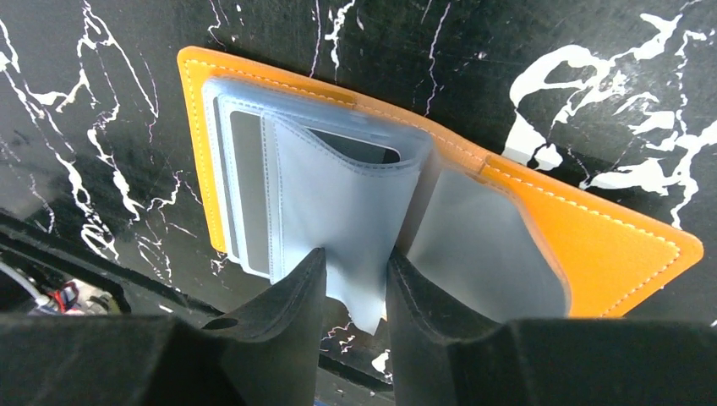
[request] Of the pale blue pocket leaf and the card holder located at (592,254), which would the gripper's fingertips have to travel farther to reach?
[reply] the card holder
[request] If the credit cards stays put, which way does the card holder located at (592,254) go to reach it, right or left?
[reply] left
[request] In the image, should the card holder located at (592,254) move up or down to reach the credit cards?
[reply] up
